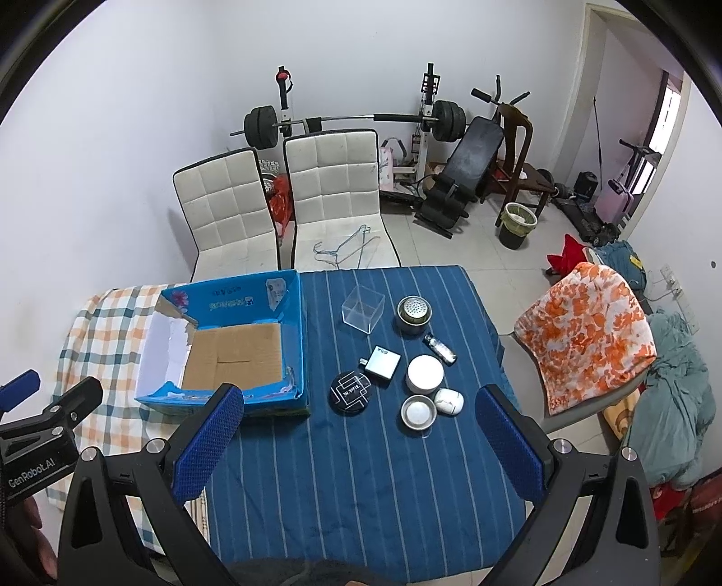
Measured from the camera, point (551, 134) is 70.2 inches away.
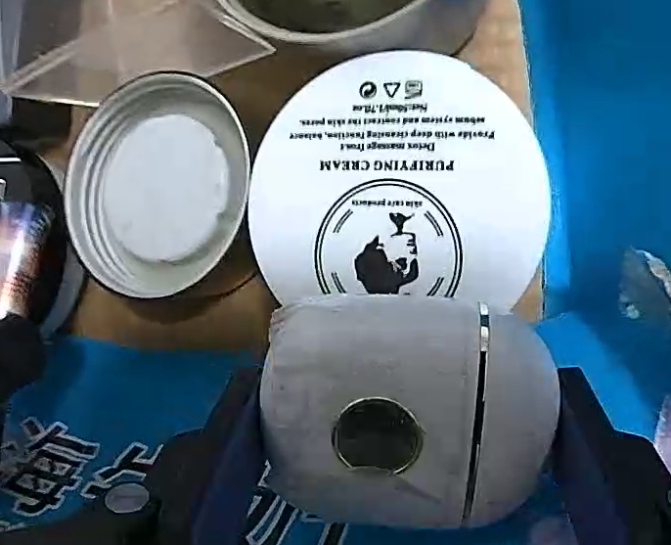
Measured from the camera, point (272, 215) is 4.9 inches away.
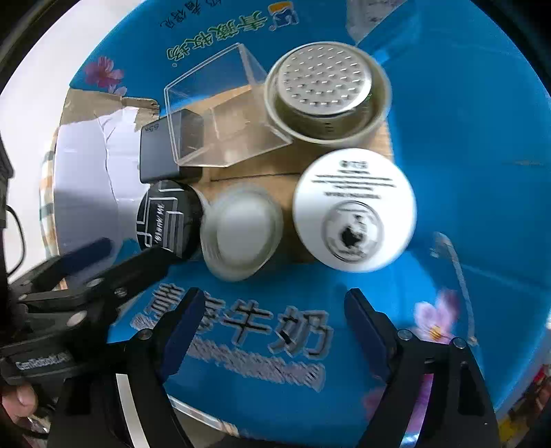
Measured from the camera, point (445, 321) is 2.9 inches away.
